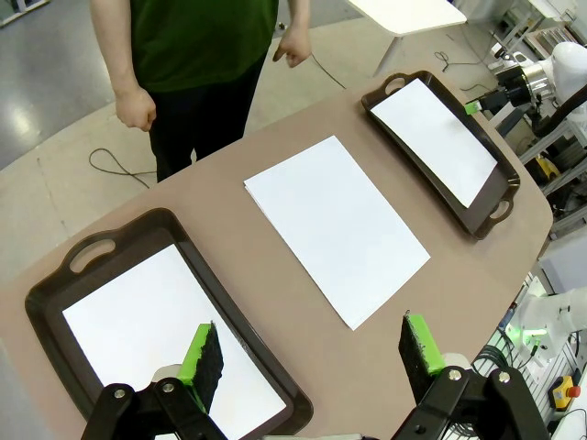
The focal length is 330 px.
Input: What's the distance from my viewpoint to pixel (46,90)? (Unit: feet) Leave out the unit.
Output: 4.9
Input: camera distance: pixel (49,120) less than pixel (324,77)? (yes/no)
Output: yes
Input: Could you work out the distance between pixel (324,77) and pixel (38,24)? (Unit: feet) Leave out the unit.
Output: 7.5
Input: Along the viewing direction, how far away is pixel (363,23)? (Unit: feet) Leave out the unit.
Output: 7.5
